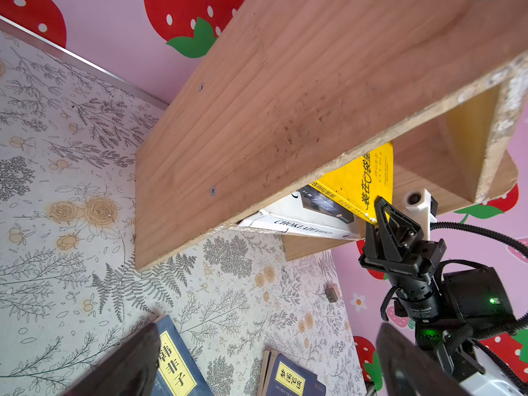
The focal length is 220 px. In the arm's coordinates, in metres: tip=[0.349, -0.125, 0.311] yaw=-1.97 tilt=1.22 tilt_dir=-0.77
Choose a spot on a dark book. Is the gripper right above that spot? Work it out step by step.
Dark book: pixel (179, 376)
Where the gripper would land: (90, 361)
Error right in the picture ≈ 0.112 m
Error up in the picture ≈ -0.015 m
Picture right, in the arm's axes = (cos(yaw), sin(yaw)) = (cos(-1.97), sin(-1.97)) = (-0.389, -0.921)
Picture up, in the arm's axes = (-sin(yaw), cos(yaw)) = (0.921, -0.389)
Move = error right × picture right + error up × picture up = 0.112 × (-0.389, -0.921) + (-0.015) × (0.921, -0.389) = (-0.057, -0.097) m
New position = tip + move = (0.349, -0.125) + (-0.057, -0.097) = (0.292, -0.222) m
Distance to move = √((-0.057)² + (-0.097)²) = 0.113 m
Lined up (within 0.02 m)? 0.113 ≥ 0.02, so no
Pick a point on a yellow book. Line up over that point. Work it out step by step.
Yellow book: pixel (361, 180)
Where the gripper would land: (90, 361)
Error right in the picture ≈ 0.178 m
Error up in the picture ≈ 0.189 m
Picture right, in the arm's axes = (cos(yaw), sin(yaw)) = (cos(-1.97), sin(-1.97)) = (-0.389, -0.921)
Picture up, in the arm's axes = (-sin(yaw), cos(yaw)) = (0.921, -0.389)
Move = error right × picture right + error up × picture up = 0.178 × (-0.389, -0.921) + 0.189 × (0.921, -0.389) = (0.105, -0.237) m
New position = tip + move = (0.349, -0.125) + (0.105, -0.237) = (0.454, -0.362) m
Distance to move = √(0.105² + (-0.237)²) = 0.259 m
Lined up before the move (within 0.02 m)? 0.259 ≥ 0.02, so no
